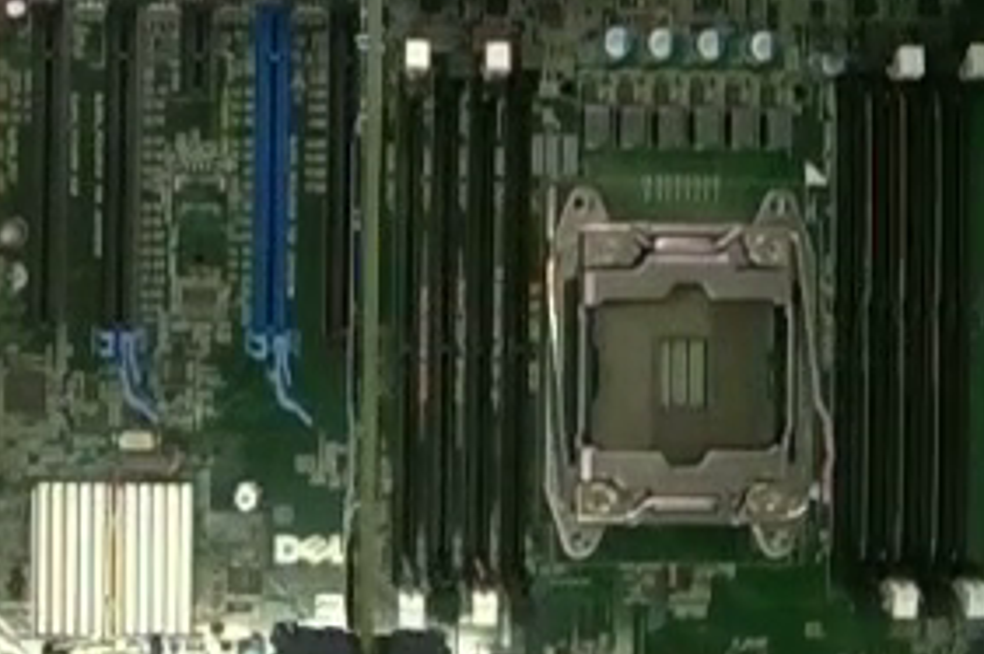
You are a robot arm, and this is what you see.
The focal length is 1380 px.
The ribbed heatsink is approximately 1.7 in in width.
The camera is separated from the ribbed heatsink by 14.7 in.
